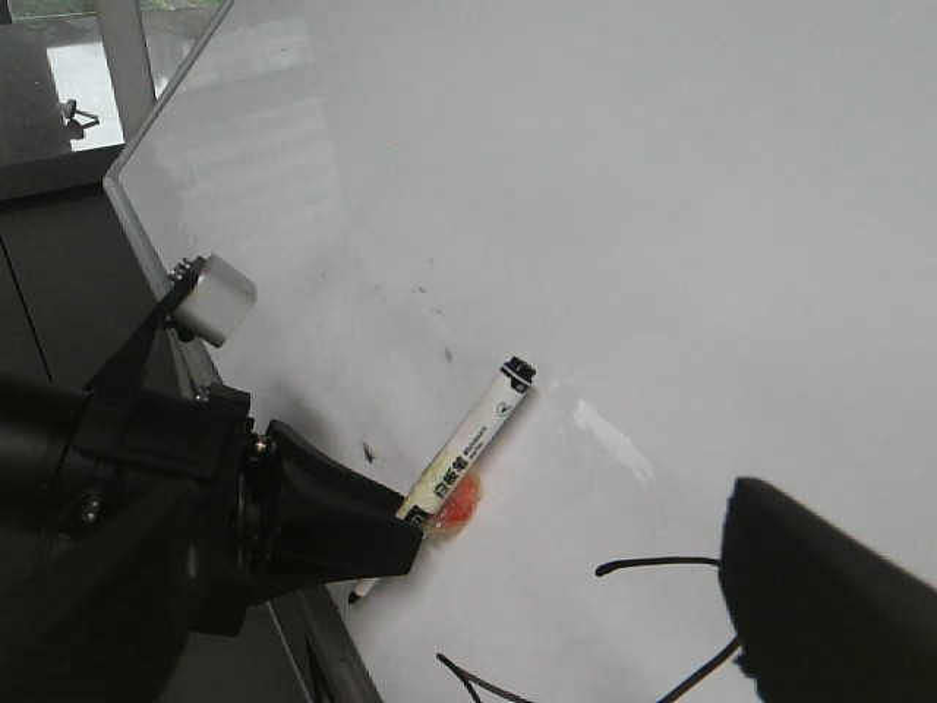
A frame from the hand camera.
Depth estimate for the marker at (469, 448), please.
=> Somewhere near 0.313 m.
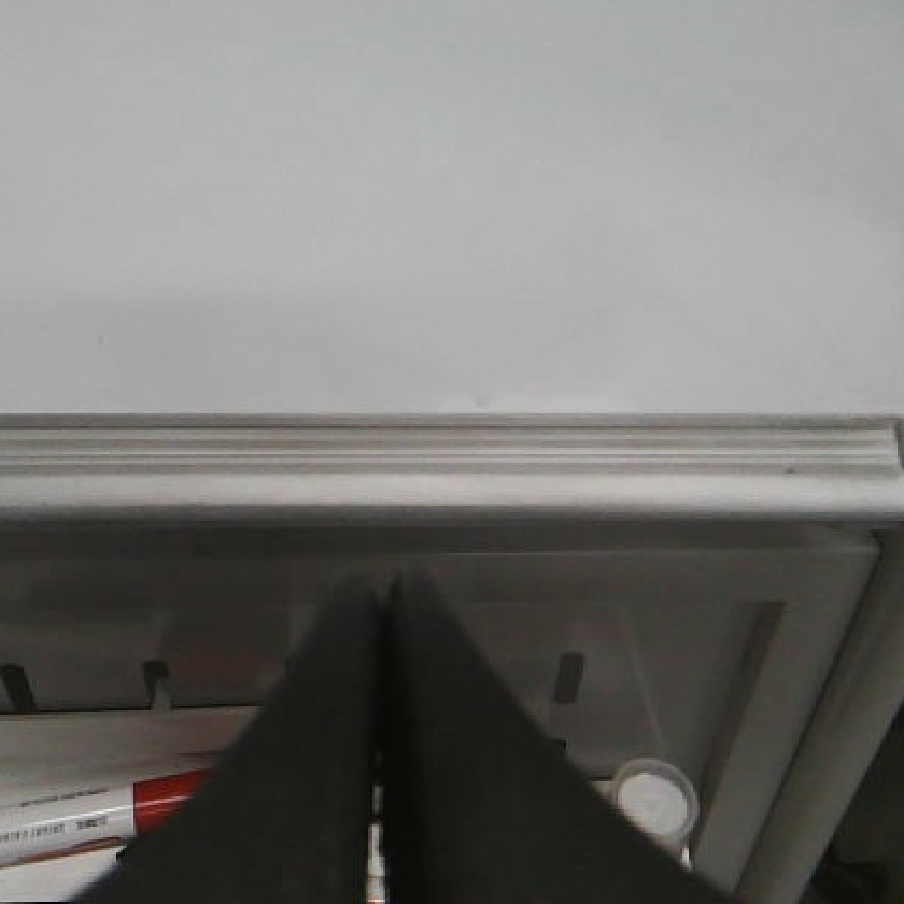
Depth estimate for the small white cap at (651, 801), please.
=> Somewhere near 0.224 m.
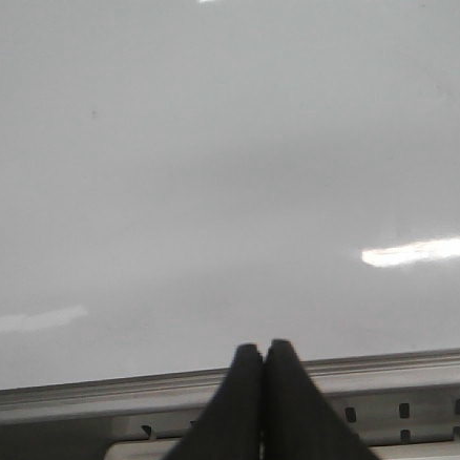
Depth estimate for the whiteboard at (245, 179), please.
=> Somewhere near 0.282 m.
